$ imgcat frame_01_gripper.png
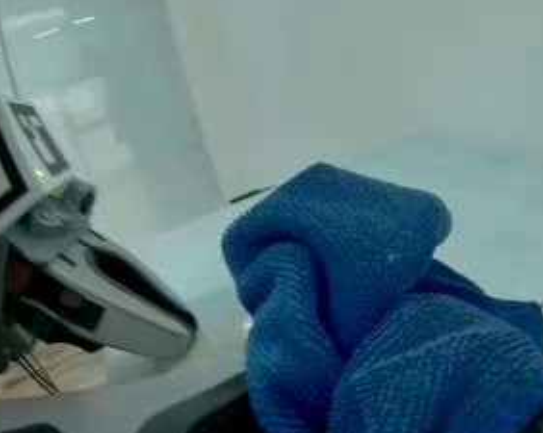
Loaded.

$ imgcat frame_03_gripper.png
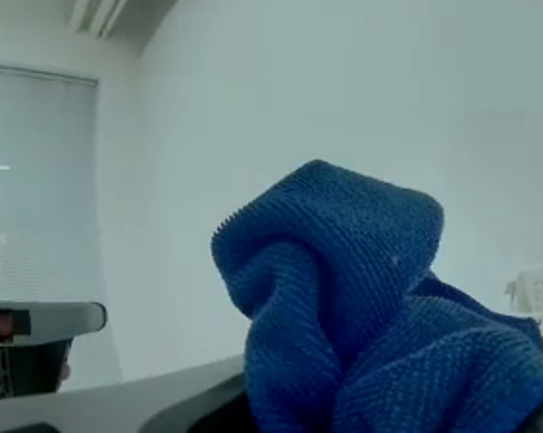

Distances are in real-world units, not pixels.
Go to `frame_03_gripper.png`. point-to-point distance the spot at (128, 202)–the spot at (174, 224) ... 68 cm
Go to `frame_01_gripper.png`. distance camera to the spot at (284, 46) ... 92 cm
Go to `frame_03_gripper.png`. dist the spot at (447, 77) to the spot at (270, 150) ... 57 cm
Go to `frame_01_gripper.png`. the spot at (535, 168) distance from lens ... 32 cm
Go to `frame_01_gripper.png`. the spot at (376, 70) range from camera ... 60 cm
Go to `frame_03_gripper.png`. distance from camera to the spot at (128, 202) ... 197 cm
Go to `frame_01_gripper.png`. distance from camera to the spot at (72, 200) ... 19 cm
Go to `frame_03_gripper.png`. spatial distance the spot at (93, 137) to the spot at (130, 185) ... 41 cm
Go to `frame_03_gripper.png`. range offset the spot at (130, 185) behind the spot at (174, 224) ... 48 cm
